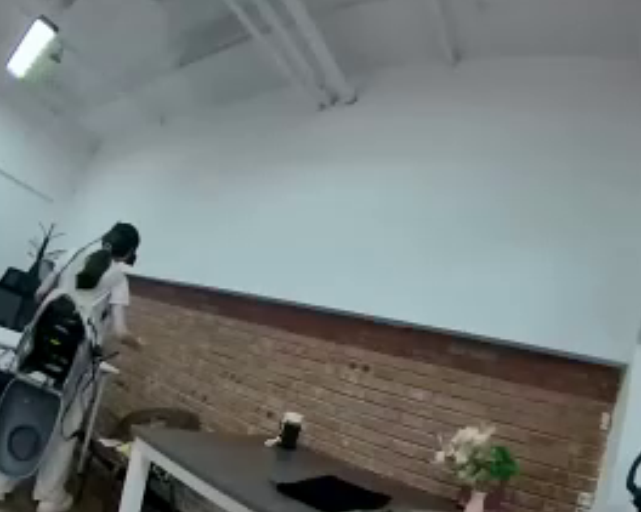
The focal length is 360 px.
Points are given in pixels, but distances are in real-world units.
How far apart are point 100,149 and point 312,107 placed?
12.398 ft

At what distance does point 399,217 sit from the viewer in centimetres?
174.6

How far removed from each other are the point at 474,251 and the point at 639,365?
0.786 metres

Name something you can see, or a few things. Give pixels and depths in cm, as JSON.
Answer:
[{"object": "flat black cloth bag", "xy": [324, 493], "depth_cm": 92.9}]

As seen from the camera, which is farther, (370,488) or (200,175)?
(200,175)

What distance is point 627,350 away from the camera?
3.203ft

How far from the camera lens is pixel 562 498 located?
0.956 meters

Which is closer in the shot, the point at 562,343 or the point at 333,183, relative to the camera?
the point at 562,343

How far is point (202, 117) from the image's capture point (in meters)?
3.403

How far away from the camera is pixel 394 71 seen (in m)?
2.302

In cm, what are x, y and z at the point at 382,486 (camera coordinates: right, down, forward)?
(21.5, 86.3, 118.3)

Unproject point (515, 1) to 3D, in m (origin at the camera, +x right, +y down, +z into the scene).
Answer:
(0.950, -1.385, 1.612)

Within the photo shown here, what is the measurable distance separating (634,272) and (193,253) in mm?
2476

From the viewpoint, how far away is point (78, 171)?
4.614m

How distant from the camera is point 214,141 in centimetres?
304.3

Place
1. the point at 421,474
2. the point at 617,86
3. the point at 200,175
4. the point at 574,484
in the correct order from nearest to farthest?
the point at 574,484 < the point at 421,474 < the point at 617,86 < the point at 200,175

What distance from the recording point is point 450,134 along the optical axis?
5.993 ft

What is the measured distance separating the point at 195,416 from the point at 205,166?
1892 mm
